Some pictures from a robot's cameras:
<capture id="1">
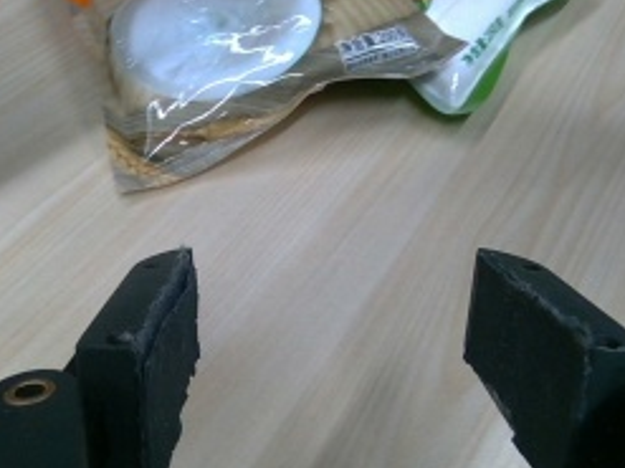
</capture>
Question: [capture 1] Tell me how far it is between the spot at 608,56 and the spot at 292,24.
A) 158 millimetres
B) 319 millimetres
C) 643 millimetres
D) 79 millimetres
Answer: A) 158 millimetres

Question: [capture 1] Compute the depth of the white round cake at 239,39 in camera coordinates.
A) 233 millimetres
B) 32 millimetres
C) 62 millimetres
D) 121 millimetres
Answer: A) 233 millimetres

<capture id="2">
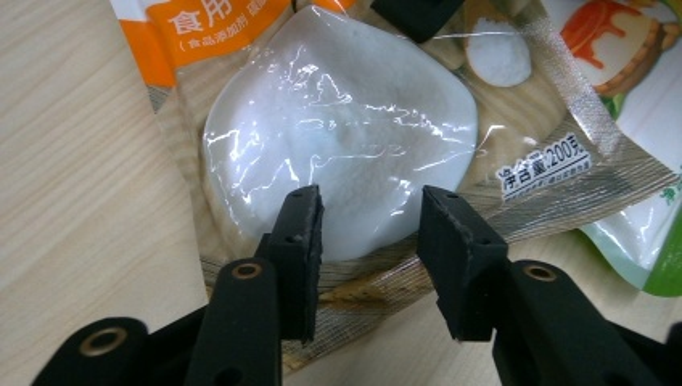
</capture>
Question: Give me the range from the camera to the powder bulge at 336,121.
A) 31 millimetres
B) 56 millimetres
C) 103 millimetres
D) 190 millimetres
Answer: C) 103 millimetres

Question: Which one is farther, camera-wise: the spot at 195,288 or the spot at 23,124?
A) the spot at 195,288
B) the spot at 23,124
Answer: B) the spot at 23,124

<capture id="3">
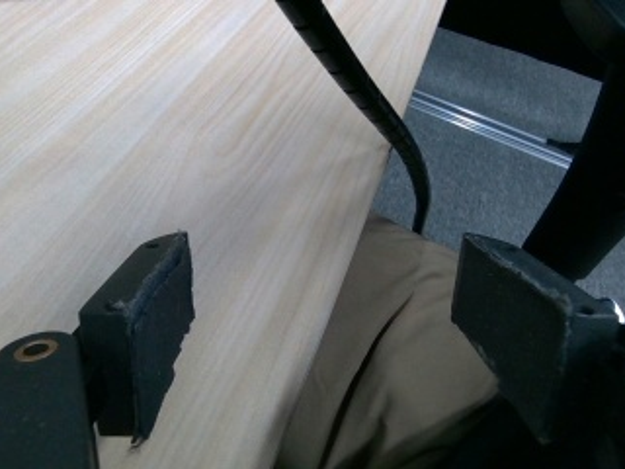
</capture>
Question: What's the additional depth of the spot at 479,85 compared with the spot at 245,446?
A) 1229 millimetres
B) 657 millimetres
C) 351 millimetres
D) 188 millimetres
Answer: A) 1229 millimetres

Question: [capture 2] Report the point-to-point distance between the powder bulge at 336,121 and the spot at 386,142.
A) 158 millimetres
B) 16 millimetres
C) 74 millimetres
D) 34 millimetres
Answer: B) 16 millimetres

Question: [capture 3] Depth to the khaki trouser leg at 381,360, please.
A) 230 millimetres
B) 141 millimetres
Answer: A) 230 millimetres

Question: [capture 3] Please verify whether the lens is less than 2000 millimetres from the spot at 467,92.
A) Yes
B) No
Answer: A) Yes

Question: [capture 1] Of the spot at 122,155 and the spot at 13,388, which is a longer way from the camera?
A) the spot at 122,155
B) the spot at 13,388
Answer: A) the spot at 122,155

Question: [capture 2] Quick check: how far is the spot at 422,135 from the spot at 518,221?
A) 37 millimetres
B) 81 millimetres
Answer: A) 37 millimetres

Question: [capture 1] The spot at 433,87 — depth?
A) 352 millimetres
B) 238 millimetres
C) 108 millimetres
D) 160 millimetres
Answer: B) 238 millimetres

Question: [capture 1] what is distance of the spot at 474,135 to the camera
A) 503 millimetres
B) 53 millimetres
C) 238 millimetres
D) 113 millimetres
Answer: C) 238 millimetres

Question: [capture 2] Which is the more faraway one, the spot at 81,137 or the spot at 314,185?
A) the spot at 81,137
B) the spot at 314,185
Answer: A) the spot at 81,137

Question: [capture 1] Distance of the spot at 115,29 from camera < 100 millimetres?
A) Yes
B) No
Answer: B) No

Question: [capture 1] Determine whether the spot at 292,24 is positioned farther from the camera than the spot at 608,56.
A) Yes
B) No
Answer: B) No

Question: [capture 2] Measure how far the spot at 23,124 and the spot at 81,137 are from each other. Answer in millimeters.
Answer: 31 millimetres

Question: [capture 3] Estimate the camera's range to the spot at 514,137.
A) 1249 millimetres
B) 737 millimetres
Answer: A) 1249 millimetres

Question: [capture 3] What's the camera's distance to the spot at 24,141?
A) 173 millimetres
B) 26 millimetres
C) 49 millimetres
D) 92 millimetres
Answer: A) 173 millimetres

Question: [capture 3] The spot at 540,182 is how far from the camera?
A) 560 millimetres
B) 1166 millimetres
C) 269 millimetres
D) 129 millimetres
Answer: B) 1166 millimetres

